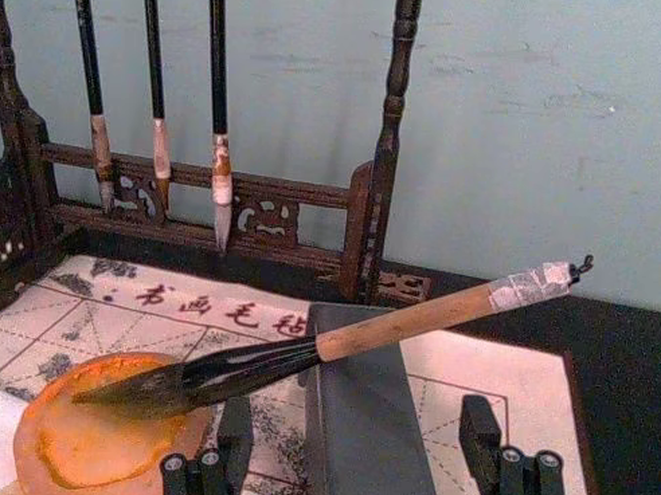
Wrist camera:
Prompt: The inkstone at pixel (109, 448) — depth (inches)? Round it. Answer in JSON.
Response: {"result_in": 10}

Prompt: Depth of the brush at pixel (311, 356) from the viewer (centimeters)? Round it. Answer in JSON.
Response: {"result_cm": 25}

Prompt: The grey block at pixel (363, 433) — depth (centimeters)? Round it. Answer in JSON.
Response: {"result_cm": 22}

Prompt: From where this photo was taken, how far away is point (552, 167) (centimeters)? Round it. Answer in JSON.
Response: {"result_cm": 40}

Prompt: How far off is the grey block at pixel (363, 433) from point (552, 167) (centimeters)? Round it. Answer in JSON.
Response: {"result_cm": 28}

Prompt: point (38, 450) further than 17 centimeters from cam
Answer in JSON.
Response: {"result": true}

